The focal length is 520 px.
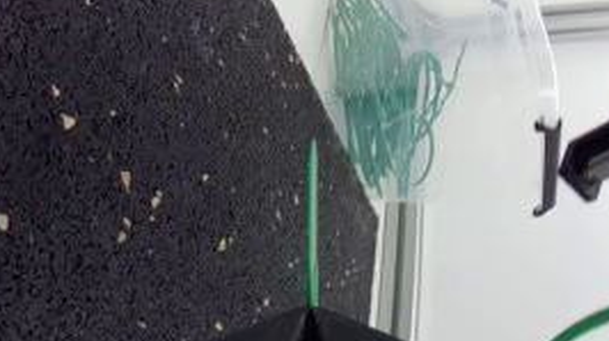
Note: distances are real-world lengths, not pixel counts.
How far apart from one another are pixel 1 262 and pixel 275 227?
0.580ft

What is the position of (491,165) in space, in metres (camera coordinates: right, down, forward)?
(0.151, -0.004, 0.404)

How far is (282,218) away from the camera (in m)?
0.293

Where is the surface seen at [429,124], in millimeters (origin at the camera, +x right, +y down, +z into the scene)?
(96, -35, 392)

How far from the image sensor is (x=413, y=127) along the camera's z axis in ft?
1.309

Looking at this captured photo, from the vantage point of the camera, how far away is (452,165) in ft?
1.383

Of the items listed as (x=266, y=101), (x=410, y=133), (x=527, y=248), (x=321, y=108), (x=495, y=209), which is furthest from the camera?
(x=495, y=209)

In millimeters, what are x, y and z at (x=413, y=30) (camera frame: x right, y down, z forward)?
(85, -111, 396)

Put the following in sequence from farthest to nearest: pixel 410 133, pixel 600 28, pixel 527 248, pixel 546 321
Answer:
pixel 600 28, pixel 527 248, pixel 546 321, pixel 410 133

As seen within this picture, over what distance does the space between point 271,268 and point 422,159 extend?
0.660 feet

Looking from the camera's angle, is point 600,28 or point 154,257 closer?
point 154,257

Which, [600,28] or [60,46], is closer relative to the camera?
[60,46]

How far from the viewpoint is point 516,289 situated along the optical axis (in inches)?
21.13

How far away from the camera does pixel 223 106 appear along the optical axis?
0.793ft

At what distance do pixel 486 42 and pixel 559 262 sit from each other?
0.315 meters

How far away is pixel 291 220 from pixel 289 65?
0.320 feet

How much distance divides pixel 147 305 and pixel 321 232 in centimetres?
19.0

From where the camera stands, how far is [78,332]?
142mm

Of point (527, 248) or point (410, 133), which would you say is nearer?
point (410, 133)

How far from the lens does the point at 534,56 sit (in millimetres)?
311

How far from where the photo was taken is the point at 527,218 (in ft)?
1.900

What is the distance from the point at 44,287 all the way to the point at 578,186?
0.200 m

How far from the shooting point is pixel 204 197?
0.219 m
